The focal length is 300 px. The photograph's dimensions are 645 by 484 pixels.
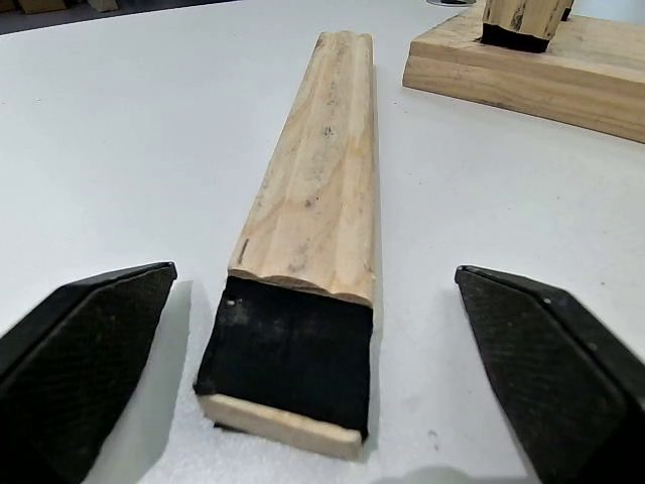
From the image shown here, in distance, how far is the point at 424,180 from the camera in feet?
0.489

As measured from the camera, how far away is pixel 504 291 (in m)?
0.076

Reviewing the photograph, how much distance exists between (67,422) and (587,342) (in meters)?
0.102

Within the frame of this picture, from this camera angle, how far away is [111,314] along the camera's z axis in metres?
0.071

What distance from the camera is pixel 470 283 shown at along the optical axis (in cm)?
9.4

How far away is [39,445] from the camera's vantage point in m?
0.056

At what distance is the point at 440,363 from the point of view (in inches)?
3.61

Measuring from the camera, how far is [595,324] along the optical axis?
0.059 meters

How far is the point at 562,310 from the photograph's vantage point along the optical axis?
6.2 cm

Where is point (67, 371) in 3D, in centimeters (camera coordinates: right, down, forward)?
(-5.0, 2.3, 6.0)

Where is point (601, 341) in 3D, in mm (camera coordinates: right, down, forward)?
(51, 15, 56)

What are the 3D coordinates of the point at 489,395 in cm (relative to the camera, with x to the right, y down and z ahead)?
(4.7, 3.9, 8.6)

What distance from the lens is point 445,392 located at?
87 millimetres
